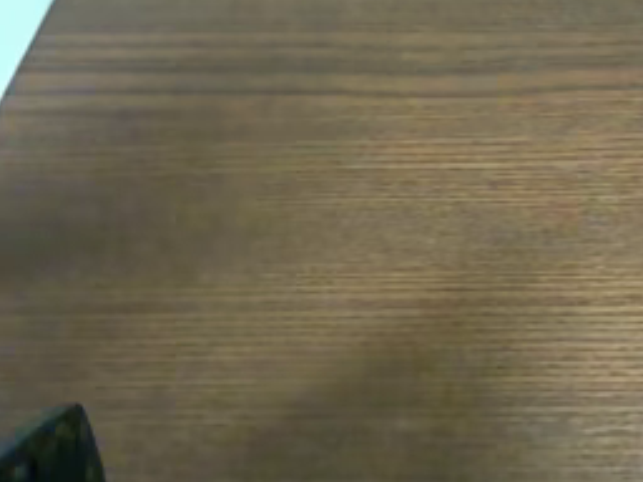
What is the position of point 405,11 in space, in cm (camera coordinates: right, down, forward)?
(2.9, -7.9, 27.7)

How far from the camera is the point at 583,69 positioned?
249 millimetres

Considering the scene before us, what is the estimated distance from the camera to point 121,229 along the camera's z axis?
25.3cm

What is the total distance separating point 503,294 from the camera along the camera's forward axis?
216mm

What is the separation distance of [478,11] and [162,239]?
12.6cm

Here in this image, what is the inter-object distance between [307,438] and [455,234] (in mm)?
66

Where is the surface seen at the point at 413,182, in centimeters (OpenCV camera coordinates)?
(2.7, -1.7, 24.0)

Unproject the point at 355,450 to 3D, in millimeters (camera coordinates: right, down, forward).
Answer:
(9, 50, 205)

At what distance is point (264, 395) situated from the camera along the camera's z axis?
0.712 ft

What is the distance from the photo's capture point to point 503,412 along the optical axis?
201 millimetres

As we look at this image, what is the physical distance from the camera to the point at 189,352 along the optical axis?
228 mm

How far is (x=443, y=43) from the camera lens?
0.871ft

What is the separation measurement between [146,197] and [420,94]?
0.088 metres

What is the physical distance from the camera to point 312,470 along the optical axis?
0.672ft

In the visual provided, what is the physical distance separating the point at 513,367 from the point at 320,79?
0.382 ft

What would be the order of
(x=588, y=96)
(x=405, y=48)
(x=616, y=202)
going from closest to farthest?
(x=616, y=202) → (x=588, y=96) → (x=405, y=48)

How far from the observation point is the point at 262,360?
22.2cm

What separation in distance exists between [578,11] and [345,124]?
0.089 m

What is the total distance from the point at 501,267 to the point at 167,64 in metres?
0.136

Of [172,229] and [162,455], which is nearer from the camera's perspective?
[162,455]

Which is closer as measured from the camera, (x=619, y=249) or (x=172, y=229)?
(x=619, y=249)

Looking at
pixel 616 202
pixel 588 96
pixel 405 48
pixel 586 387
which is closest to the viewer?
pixel 586 387
